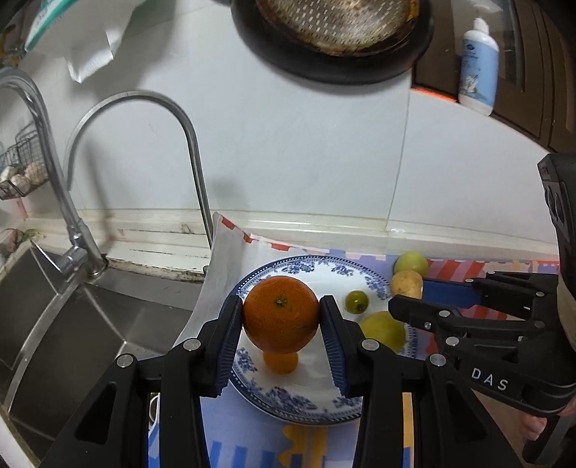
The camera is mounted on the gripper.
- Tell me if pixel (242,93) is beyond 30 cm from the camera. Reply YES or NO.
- NO
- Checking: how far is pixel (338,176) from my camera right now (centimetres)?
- 28.6 cm
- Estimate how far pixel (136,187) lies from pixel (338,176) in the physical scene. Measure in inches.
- 12.5 in
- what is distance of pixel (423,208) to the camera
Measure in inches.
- 11.6 in
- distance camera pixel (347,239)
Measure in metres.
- 0.320 m
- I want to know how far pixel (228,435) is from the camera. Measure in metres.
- 0.137 m
